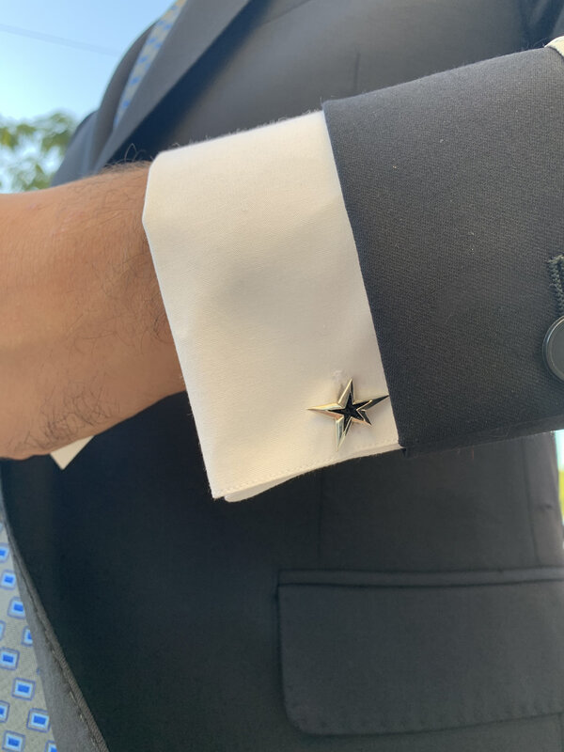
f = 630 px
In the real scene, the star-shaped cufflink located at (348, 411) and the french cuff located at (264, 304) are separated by 3.6 centimeters, point to point.
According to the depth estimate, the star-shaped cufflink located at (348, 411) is 16.6 centimeters from the camera.
